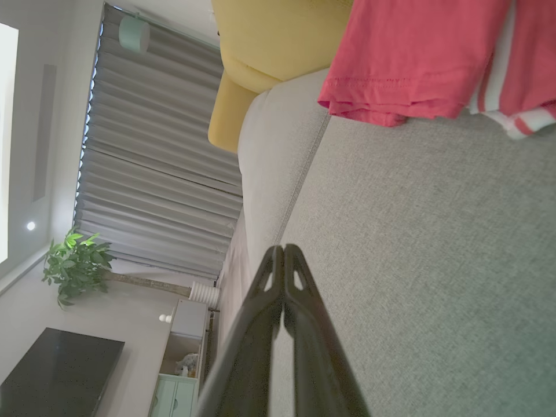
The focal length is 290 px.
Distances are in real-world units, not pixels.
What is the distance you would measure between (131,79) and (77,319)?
2.664 m

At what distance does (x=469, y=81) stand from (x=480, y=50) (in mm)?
13

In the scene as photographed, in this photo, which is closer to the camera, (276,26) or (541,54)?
(541,54)

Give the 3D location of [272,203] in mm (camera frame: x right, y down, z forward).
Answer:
(-13, -11, 670)

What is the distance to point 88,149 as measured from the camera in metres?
3.481

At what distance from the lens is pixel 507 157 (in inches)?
5.35

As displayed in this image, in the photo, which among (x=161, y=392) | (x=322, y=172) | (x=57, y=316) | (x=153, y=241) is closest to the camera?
(x=322, y=172)

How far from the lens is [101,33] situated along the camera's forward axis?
3.142m

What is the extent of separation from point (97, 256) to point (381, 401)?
142.89 inches

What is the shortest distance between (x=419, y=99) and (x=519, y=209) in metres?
0.079

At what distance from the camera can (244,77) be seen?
1868 millimetres

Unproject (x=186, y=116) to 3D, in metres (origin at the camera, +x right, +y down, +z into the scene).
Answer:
(-1.090, -1.100, 3.510)

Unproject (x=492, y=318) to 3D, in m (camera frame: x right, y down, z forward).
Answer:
(0.095, 0.048, 0.120)

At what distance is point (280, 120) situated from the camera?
0.861 meters

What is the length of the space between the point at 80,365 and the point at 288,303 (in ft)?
9.979

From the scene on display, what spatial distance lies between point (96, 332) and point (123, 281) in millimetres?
735

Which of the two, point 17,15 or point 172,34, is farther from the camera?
point 172,34

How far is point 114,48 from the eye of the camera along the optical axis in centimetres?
320.7

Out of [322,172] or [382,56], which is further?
[322,172]

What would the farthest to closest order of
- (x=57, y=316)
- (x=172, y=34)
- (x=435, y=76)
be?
(x=172, y=34)
(x=57, y=316)
(x=435, y=76)

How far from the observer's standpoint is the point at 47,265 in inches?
117.97

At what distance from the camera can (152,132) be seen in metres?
3.513

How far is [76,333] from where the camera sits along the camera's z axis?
8.307 feet
